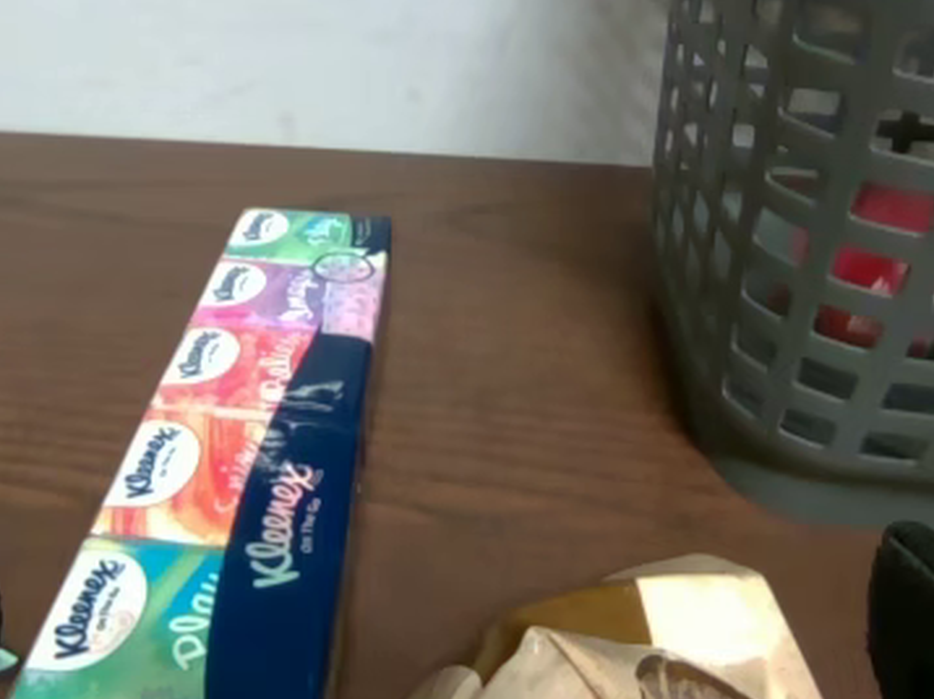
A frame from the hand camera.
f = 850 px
(1) How far apart sideways are the gripper tips and the long Kleenex pack near (x=178, y=663), and in what direction in m? A rough figure will do.
Solution: Left 0.05 meters
(2) how far do I still have to push forward to be even with the long Kleenex pack near (x=178, y=663)
In m, please. A rough figure will do.
Solution: 0.07 meters
